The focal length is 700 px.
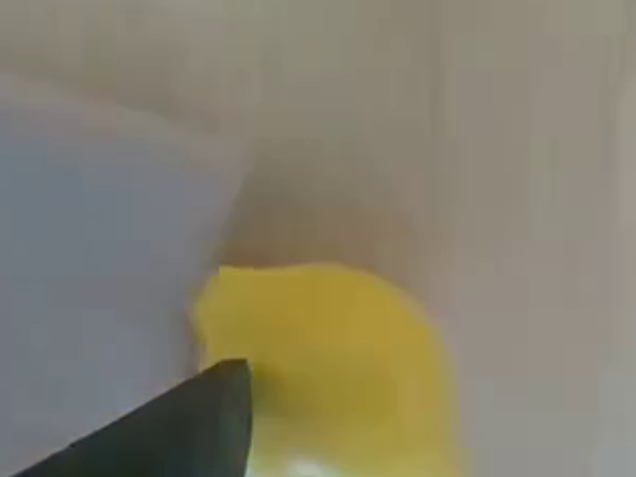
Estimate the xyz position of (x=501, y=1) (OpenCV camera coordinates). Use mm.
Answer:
(37, -48, 140)

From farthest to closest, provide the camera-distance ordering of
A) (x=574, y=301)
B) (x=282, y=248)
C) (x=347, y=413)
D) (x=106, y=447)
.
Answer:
1. (x=574, y=301)
2. (x=282, y=248)
3. (x=347, y=413)
4. (x=106, y=447)

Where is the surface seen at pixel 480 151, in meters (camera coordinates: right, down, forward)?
(0.034, -0.018, 0.144)

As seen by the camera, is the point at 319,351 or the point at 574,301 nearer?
the point at 319,351

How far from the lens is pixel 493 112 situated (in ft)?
0.47

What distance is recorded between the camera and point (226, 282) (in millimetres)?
119

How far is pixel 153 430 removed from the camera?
79mm

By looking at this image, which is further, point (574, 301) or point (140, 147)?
point (574, 301)

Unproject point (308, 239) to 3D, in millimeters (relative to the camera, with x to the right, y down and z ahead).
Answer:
(-1, 0, 136)

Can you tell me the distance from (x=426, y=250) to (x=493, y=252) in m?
0.02

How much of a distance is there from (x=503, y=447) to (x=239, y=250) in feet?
0.26

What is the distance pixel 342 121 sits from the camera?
0.442 feet

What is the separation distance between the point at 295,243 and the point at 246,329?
26 mm

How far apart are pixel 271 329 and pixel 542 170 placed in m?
0.07

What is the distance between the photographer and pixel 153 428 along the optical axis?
8.0 centimetres

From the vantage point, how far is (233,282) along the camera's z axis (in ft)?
0.39

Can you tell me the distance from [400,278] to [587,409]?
0.207 ft

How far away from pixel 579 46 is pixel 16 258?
0.381ft

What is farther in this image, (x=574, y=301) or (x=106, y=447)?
(x=574, y=301)

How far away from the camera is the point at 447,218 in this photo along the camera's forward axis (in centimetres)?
14.4

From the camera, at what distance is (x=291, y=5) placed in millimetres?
129

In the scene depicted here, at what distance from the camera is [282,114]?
0.13 meters

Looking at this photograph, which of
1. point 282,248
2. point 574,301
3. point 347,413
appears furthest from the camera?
point 574,301
